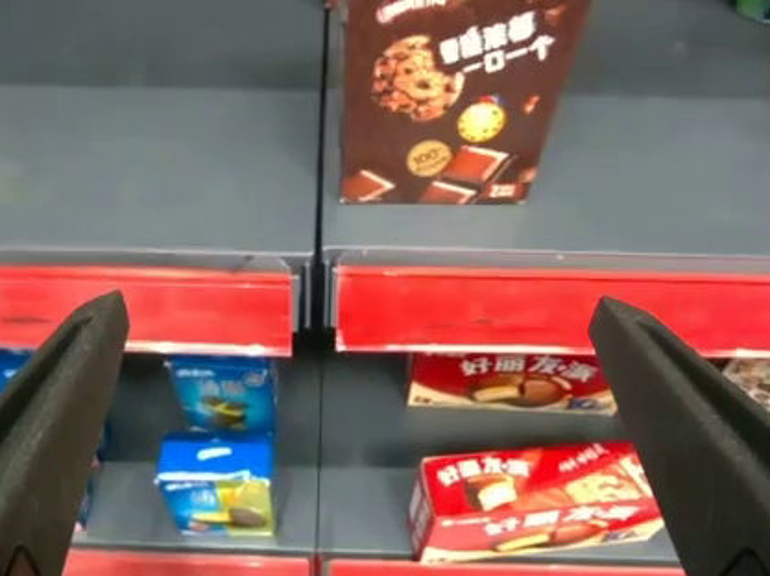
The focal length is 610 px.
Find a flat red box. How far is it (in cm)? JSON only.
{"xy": [543, 503], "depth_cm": 52.4}
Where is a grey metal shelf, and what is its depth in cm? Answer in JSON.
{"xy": [28, 167], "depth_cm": 31.8}
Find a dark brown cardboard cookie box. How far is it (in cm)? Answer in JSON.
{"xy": [449, 93], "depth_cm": 26.2}
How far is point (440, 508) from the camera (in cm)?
52.0
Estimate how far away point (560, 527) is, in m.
0.548
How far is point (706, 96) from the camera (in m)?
0.372
